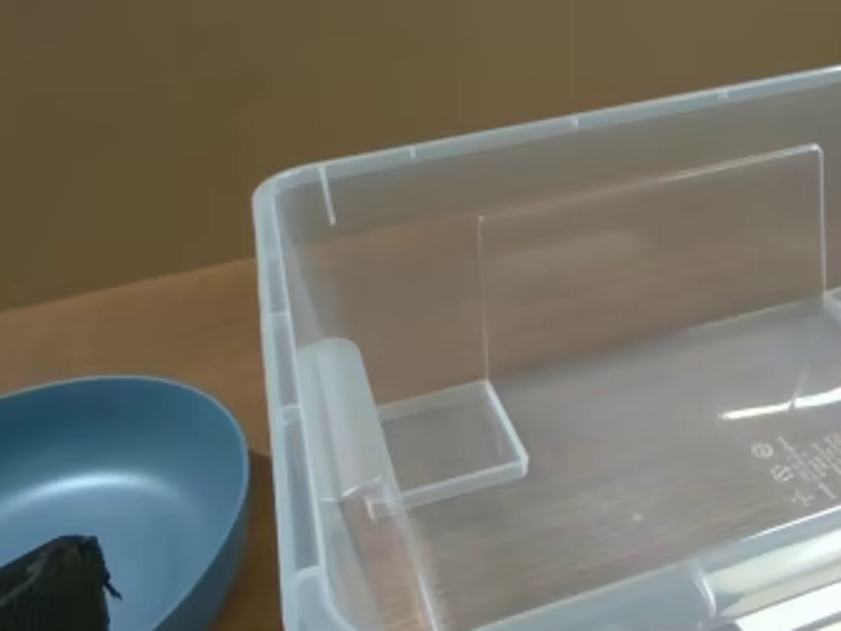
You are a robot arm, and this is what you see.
In this photo, the way the blue bowl seen at (106,459) must go, left or right, to reach the container seen at (712,336) is right.
For the container seen at (712,336) versus the blue bowl seen at (106,459) in the camera frame, the vertical direction is up.
